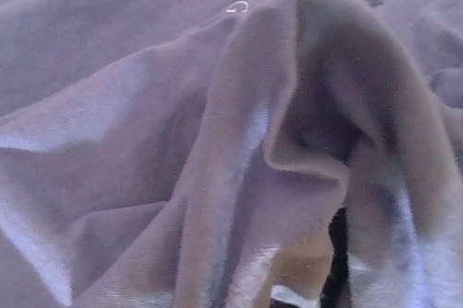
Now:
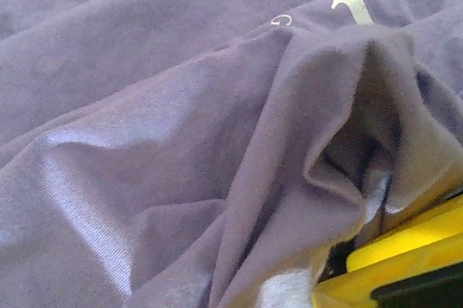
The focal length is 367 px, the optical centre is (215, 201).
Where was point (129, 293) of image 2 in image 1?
[67, 303]
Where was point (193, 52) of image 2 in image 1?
[143, 46]
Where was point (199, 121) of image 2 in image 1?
[141, 119]
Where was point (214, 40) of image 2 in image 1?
[167, 32]
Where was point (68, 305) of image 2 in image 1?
out of view
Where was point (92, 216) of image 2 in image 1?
[23, 225]
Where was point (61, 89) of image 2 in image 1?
out of view
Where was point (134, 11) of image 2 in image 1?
[75, 5]
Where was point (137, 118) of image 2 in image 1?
[70, 119]
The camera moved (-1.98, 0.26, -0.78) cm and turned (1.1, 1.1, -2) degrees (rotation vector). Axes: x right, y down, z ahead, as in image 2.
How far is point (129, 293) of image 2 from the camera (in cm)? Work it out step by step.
Same point in image 1: (67, 303)
Lens distortion: small
With the camera's turn undone = (67, 303) rotated by (-1.1, -1.1, 2) degrees = (54, 306)
Disparity in x = 54 − 129 = -75 px
Pixels from centre = 54 − 215 = -161 px
Depth = (focal length × move right − pixels from centre × move ahead) / disparity = (367 × (-1.98) − (-161) × (-0.78)) / (-75) = (-726.66 − 125.58) / (-75) = -852.24 / (-75) = 11.4 cm
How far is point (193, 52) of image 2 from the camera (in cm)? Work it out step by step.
Same point in image 1: (143, 46)
Lens distortion: small
With the camera's turn undone = (143, 46) rotated by (-1.1, -1.1, 2) degrees = (142, 51)
Disparity in x = 142 − 193 = -51 px
Pixels from centre = 142 − 215 = -73 px
Depth = (focal length × move right − pixels from centre × move ahead) / disparity = (367 × (-1.98) − (-73) × (-0.78)) / (-51) = (-726.66 − 56.94) / (-51) = -783.6 / (-51) = 15.4 cm
